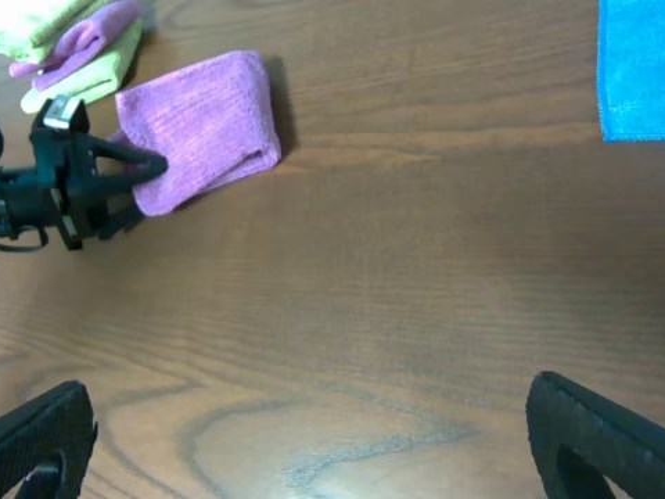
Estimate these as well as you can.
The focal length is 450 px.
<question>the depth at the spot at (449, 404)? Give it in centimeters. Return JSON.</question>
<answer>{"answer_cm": 26.3}</answer>
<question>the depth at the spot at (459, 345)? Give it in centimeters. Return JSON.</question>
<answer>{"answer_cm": 27.3}</answer>
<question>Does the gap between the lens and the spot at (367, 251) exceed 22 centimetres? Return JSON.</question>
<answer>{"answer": true}</answer>
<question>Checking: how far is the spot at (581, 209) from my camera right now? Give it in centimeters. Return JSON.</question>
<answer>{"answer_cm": 27.5}</answer>
